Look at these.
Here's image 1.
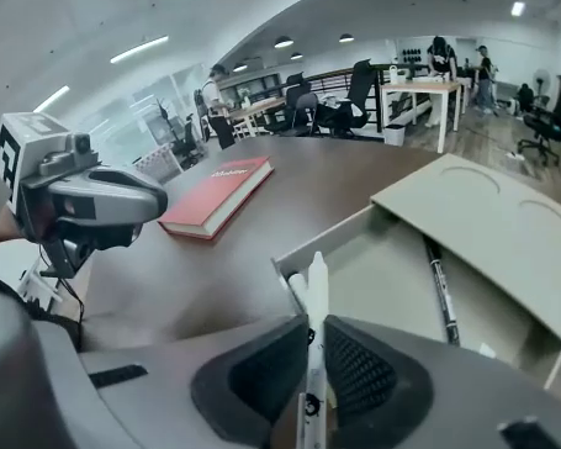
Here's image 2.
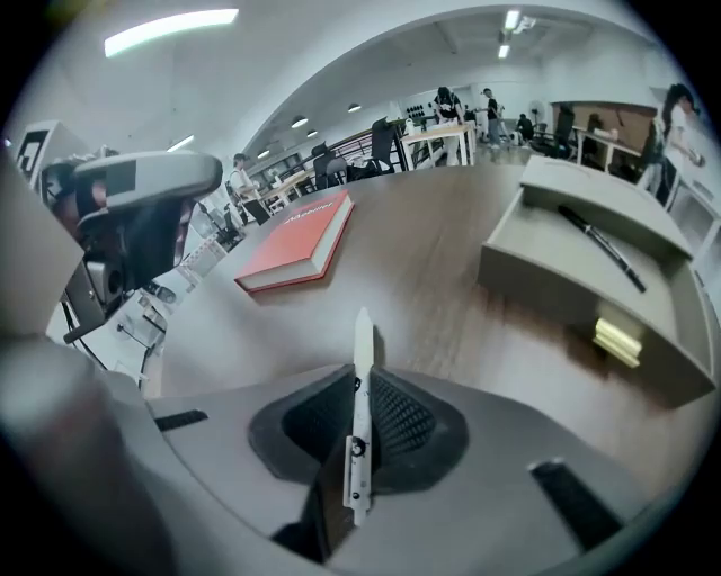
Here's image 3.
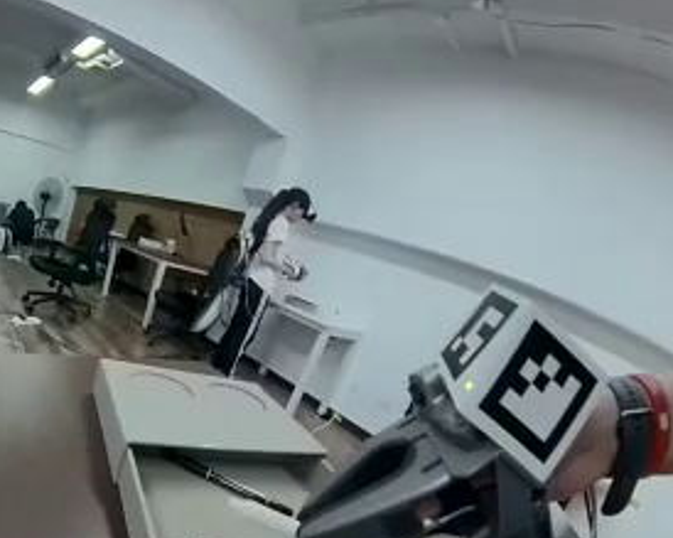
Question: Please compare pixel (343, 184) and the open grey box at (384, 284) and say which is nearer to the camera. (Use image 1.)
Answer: the open grey box at (384, 284)

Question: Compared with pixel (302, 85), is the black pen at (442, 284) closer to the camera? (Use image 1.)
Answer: yes

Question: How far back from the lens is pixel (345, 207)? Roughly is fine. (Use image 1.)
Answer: 27cm

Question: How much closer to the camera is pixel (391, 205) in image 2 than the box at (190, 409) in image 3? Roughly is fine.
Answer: 5cm

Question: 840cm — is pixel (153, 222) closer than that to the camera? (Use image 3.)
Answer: yes

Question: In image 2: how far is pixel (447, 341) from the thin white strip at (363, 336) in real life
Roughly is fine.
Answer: 6cm

